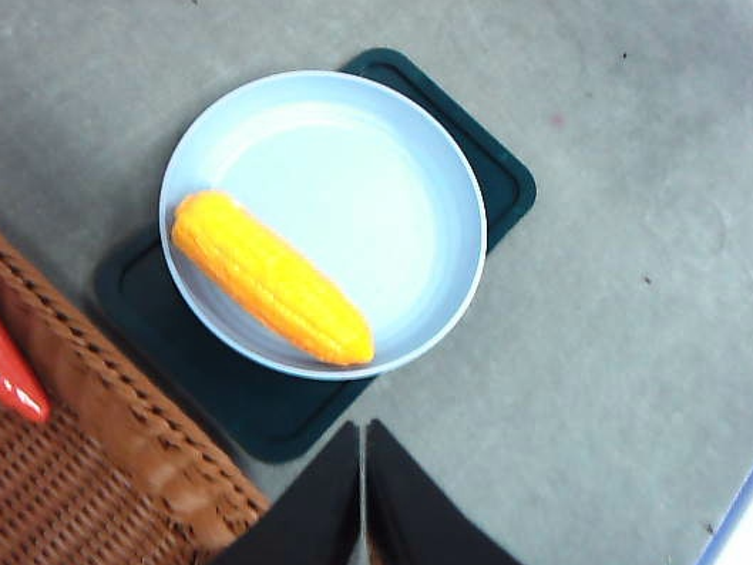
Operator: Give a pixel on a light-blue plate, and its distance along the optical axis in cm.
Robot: column 367, row 170, 43.9 cm
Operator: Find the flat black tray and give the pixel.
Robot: column 255, row 412
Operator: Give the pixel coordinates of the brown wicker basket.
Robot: column 56, row 481
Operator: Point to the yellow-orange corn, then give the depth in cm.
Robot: column 271, row 278, 36.1 cm
